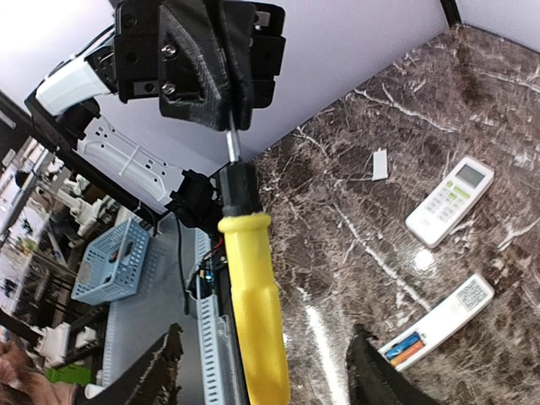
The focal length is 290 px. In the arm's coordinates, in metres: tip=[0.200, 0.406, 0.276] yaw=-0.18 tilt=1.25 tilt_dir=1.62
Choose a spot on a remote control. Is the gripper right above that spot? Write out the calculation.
Remote control: pixel (449, 202)
Going straight down, the gripper lands at: (264, 350)
Offset right in the picture ≈ 0.122 m
Offset up in the picture ≈ 0.191 m
Picture right, in the arm's axes = (cos(yaw), sin(yaw)) = (cos(-0.18), sin(-0.18)) = (0.984, -0.179)
Picture up, in the arm's axes = (-sin(yaw), cos(yaw)) = (0.179, 0.984)
Move = offset right × picture right + offset up × picture up = 0.122 × (0.984, -0.179) + 0.191 × (0.179, 0.984) = (0.154, 0.166) m
New position = tip + move = (0.200, 0.406) + (0.154, 0.166) = (0.354, 0.572) m
Length of the move = √(0.154² + 0.166²) = 0.226 m
Lined up (within 0.02 m)? 0.226 ≥ 0.02, so no
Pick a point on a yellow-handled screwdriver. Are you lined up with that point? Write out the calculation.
Yellow-handled screwdriver: pixel (245, 224)
Going straight down, the gripper lands at: (264, 350)
Offset right in the picture ≈ 0.012 m (measured in the arm's xy plane; from this camera angle, the point appears left of the landing spot)
Offset up in the picture ≈ 0.036 m
Picture right, in the arm's axes = (cos(yaw), sin(yaw)) = (cos(-0.18), sin(-0.18)) = (0.984, -0.179)
Picture up, in the arm's axes = (-sin(yaw), cos(yaw)) = (0.179, 0.984)
Move = offset right × picture right + offset up × picture up = 0.012 × (0.984, -0.179) + 0.036 × (0.179, 0.984) = (0.018, 0.033) m
New position = tip + move = (0.200, 0.406) + (0.018, 0.033) = (0.218, 0.439) m
Length of the move = √(0.018² + 0.033²) = 0.038 m
Lined up (within 0.02 m)? 0.038 ≥ 0.02, so no
